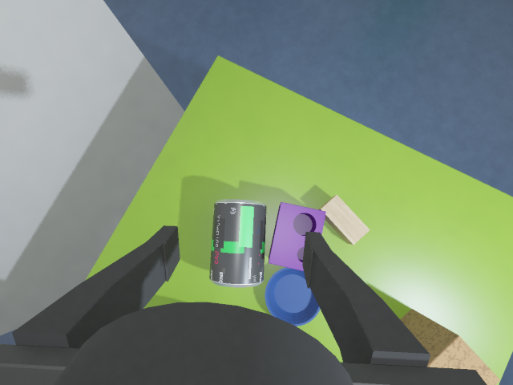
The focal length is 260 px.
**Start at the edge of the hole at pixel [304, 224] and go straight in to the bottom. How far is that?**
33 mm

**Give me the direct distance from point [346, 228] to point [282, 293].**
134 mm

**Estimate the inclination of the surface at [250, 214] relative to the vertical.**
62°

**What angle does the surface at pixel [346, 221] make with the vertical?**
90°

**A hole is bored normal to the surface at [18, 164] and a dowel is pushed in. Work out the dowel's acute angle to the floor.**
0°

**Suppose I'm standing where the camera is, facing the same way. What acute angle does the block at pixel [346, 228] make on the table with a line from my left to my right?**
49°

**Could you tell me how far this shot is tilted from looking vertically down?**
8°

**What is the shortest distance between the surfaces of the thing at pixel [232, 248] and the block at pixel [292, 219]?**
5 mm

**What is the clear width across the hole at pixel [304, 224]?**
30 mm

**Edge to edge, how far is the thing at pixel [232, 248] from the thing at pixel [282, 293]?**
11 mm

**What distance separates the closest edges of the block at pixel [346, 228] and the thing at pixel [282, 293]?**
69 mm

